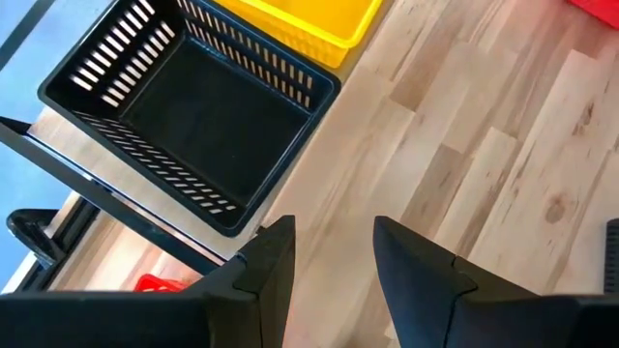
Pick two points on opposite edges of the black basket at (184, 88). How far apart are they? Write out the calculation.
Real size ≈ 11.1 cm
Opposite edges: (134, 167), (242, 21)
Size in pixels = √((242 - 134)² + (167 - 21)²) = 182 px
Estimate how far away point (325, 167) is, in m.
0.380
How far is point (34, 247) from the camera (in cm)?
33.7
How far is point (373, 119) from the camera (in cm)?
38.8
